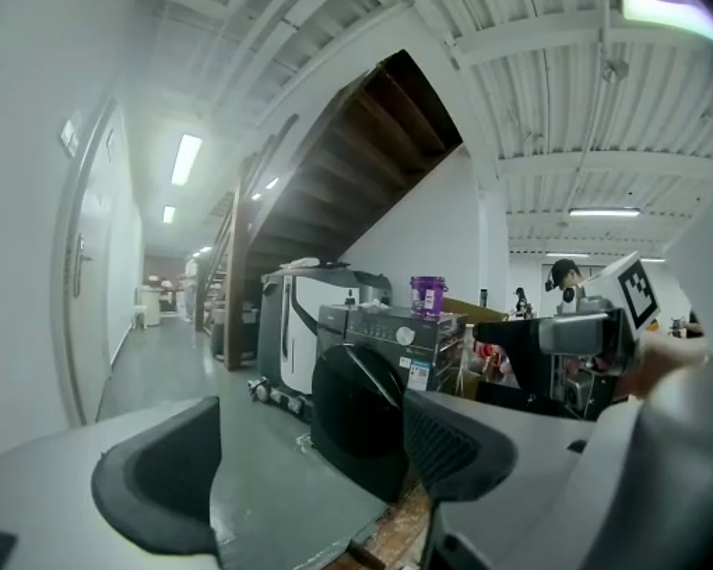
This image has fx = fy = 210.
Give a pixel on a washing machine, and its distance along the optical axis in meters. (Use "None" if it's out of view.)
(413, 341), 0.71 meters
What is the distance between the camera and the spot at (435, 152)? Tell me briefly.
The range from the camera to the spot at (435, 152) is 1.99 meters.
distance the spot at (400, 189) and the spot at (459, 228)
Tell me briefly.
The spot at (400, 189) and the spot at (459, 228) are 0.77 meters apart.
